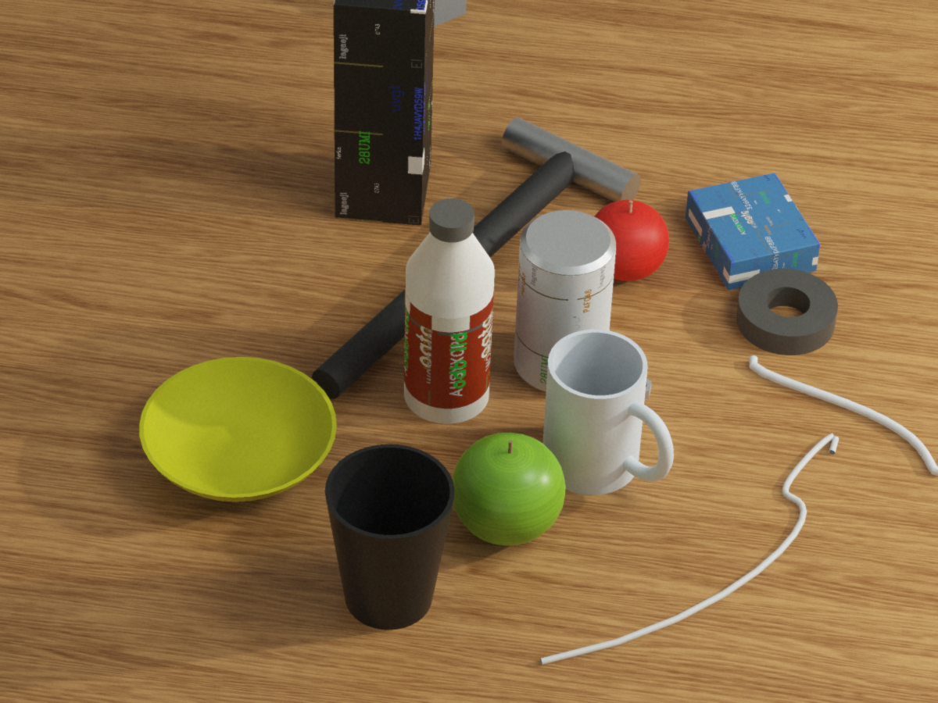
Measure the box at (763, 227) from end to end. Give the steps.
True size: about 7.9 cm
Edges: (699, 242), (804, 219)
Size in pixels = sqrt((804 - 699)^2 + (242 - 219)^2) = 107 px
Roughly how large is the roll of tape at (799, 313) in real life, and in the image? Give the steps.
True size: about 7.1 cm
Edges: (738, 305), (835, 318)
Size in pixels = sqrt((835 - 738)^2 + (318 - 305)^2) = 98 px
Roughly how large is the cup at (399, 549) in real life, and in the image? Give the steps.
True size: about 12.0 cm
Edges: (380, 445), (414, 623)
Size in pixels = sqrt((414 - 380)^2 + (623 - 445)^2) = 181 px
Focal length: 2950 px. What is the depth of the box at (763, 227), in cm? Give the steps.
Depth = focal length * true size / size in pixels = 2950 * 7.9 / 107 = 217.8 cm
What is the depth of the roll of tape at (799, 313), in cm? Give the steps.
Depth = focal length * true size / size in pixels = 2950 * 7.1 / 98 = 213.7 cm
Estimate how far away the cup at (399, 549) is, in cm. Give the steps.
Depth = focal length * true size / size in pixels = 2950 * 12.0 / 181 = 195.6 cm
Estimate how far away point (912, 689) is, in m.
1.897
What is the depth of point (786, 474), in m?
2.032
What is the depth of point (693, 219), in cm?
220.2
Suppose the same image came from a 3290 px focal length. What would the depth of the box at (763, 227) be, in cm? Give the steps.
Depth = focal length * true size / size in pixels = 3290 * 7.9 / 107 = 242.9 cm
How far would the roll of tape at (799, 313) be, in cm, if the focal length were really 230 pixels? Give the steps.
Depth = focal length * true size / size in pixels = 230 * 7.1 / 98 = 16.7 cm
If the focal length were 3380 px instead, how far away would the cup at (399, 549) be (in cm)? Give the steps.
Depth = focal length * true size / size in pixels = 3380 * 12.0 / 181 = 224.1 cm
